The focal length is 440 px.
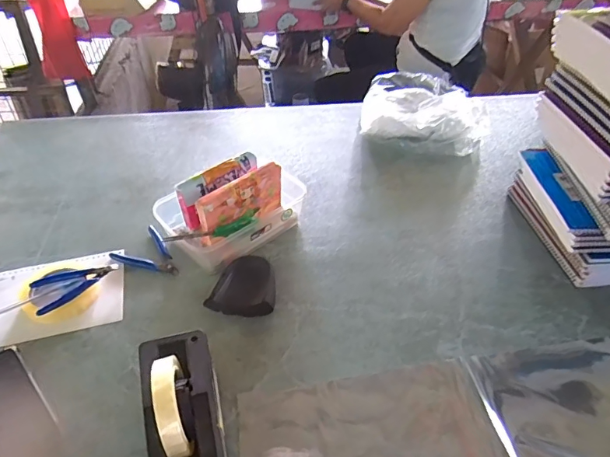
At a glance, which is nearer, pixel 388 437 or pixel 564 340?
pixel 388 437

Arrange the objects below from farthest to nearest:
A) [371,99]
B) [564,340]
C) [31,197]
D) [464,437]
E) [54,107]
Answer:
[54,107] > [371,99] > [31,197] > [564,340] > [464,437]

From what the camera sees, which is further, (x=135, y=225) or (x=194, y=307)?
(x=135, y=225)

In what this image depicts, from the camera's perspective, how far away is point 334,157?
3.152 ft

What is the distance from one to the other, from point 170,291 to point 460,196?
0.58 m

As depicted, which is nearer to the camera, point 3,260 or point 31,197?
point 3,260

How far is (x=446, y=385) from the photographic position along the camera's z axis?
1.786ft

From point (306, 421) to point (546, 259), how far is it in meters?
0.49

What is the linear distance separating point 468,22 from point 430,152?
2.629ft

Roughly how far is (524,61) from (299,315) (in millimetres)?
2321

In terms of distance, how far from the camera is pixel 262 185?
27.81 inches

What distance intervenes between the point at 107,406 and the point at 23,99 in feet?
6.86

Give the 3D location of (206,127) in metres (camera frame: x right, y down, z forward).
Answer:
(-0.237, -0.242, 1.062)

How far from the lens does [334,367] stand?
0.59m

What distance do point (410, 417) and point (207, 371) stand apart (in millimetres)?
250

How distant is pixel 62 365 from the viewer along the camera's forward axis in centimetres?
57.3

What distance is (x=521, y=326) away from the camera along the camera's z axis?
0.64 meters

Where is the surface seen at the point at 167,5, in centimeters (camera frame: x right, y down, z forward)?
(-55.5, -90.2, 179.3)

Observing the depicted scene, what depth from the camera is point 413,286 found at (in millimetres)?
698

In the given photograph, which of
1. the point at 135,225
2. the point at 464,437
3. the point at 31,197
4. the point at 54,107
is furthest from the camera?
the point at 54,107

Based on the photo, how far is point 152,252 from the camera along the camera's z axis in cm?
73.7

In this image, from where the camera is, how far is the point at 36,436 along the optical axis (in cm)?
50.3

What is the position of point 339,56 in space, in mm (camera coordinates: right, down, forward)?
(191, -951, 2437)
